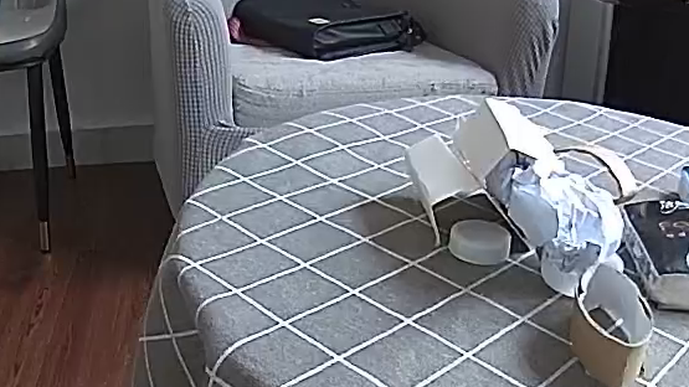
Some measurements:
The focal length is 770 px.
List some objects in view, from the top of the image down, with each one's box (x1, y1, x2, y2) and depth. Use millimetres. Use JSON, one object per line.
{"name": "open white box", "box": [407, 98, 638, 241], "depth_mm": 377}
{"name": "white tape roll", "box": [449, 220, 510, 267], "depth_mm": 357}

